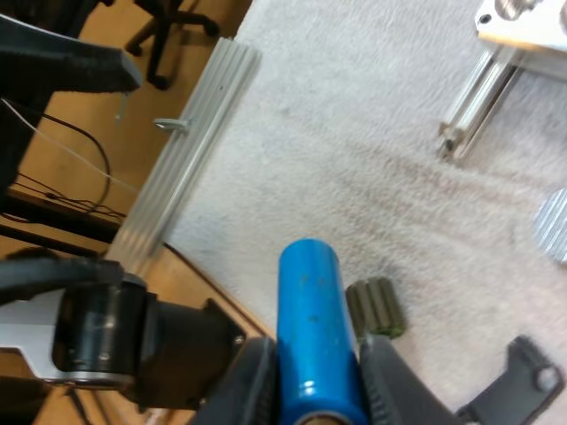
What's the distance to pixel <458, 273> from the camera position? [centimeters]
40.7 cm
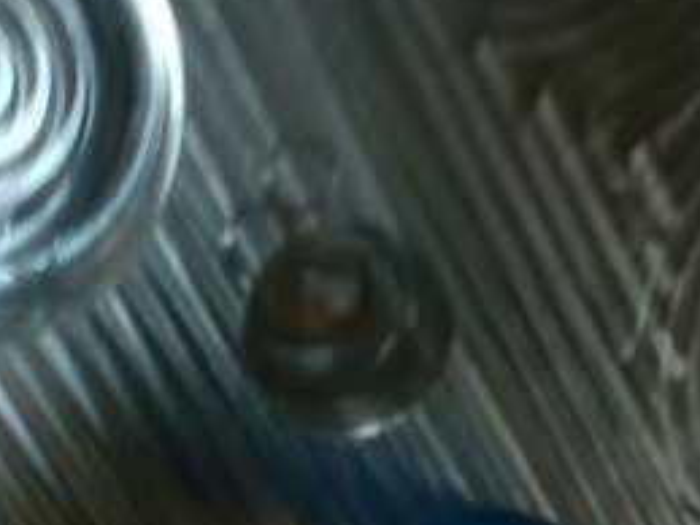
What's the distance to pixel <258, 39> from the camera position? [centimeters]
13.7 cm
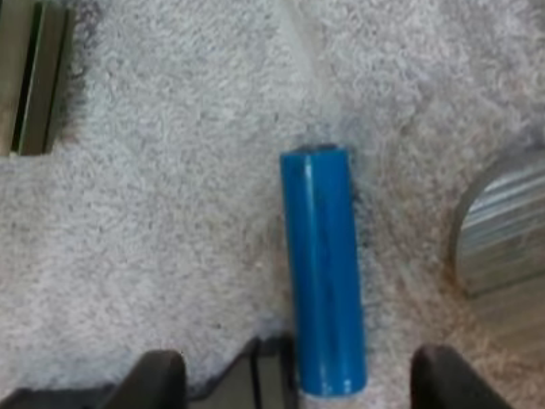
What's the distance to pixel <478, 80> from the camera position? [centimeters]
21.3 cm
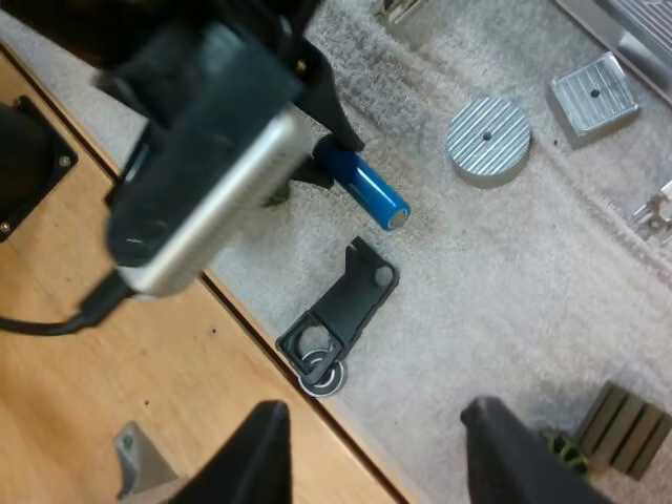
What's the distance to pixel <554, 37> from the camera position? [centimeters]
41.6 cm
